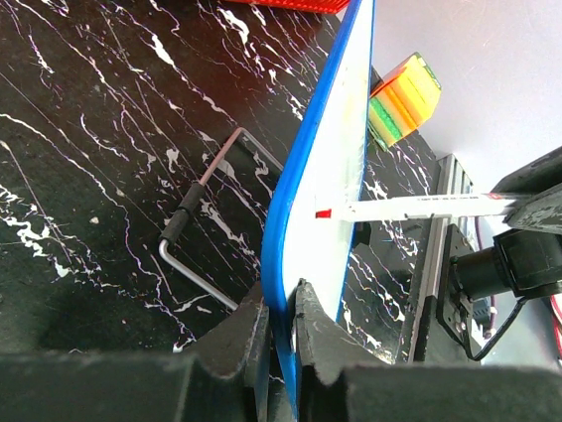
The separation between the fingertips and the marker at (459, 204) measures 0.088 meters.
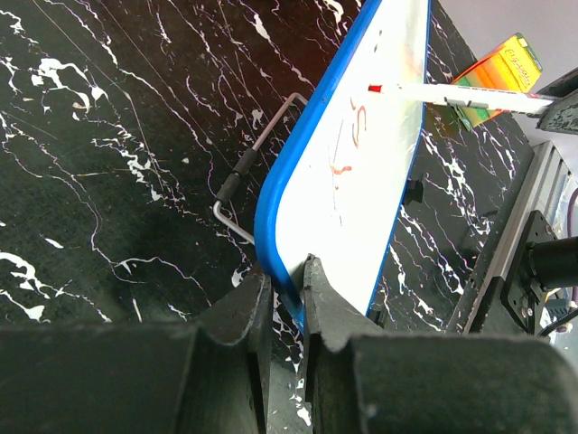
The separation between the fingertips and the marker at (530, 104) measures 0.151 meters.
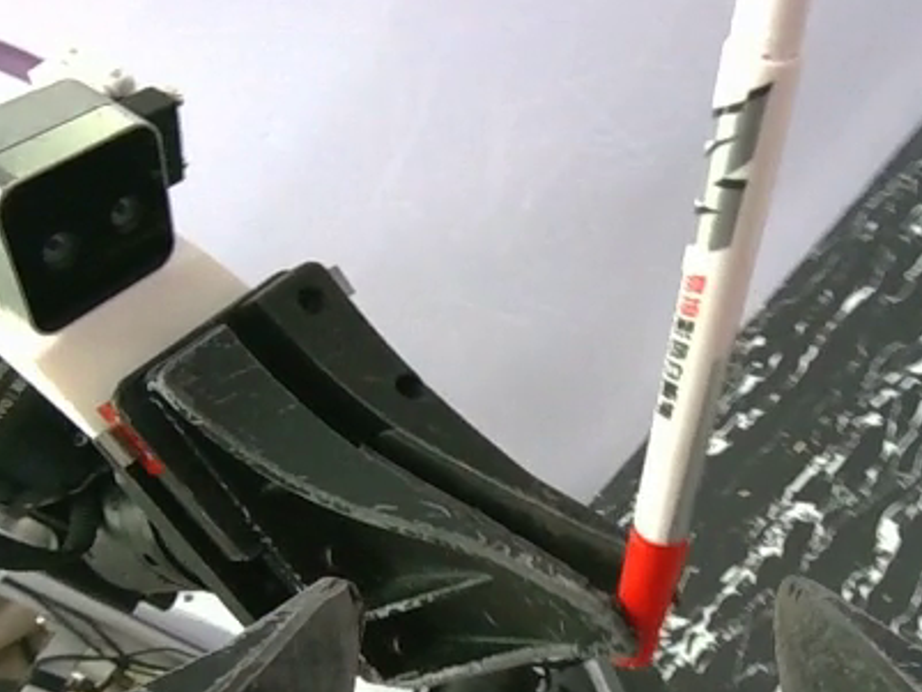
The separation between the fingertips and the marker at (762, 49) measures 0.086 meters.
